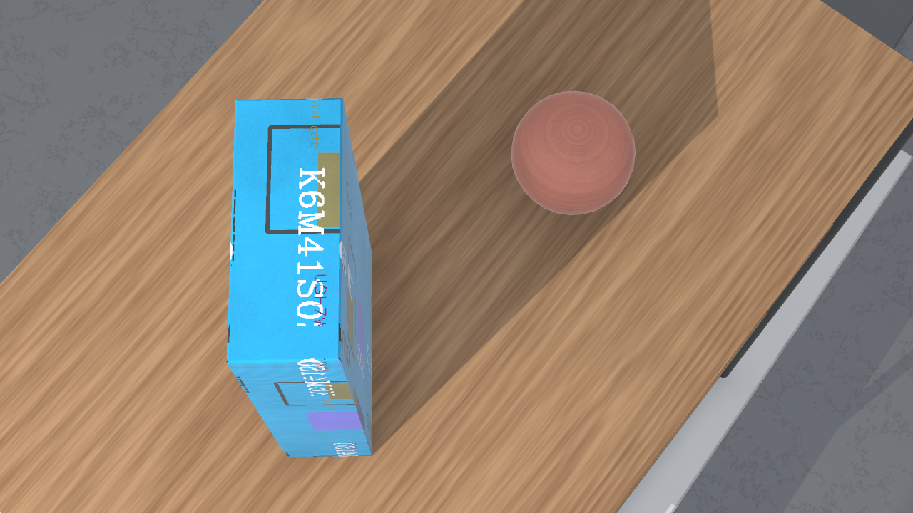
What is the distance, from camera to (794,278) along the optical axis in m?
1.01

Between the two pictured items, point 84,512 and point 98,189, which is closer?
point 84,512

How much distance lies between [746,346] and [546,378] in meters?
0.56

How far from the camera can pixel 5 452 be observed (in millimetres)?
661

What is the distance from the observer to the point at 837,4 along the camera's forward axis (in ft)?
6.71

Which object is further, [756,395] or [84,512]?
[756,395]

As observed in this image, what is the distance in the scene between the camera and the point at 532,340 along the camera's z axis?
67.6 cm

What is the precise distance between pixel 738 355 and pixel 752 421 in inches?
36.31

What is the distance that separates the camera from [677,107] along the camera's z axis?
0.71 metres

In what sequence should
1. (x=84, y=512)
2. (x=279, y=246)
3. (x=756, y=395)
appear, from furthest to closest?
1. (x=756, y=395)
2. (x=84, y=512)
3. (x=279, y=246)

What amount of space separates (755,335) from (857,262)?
108.6 centimetres

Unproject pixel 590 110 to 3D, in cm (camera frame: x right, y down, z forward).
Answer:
(6.0, -6.5, 65.2)

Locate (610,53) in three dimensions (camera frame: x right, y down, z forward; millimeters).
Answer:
(75, -99, 720)

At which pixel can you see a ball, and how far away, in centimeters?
[573, 152], 64.5 centimeters

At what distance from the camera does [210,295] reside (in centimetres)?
68.3

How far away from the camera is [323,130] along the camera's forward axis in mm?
512

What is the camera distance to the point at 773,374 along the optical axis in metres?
2.13

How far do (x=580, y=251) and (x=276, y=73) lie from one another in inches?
6.79
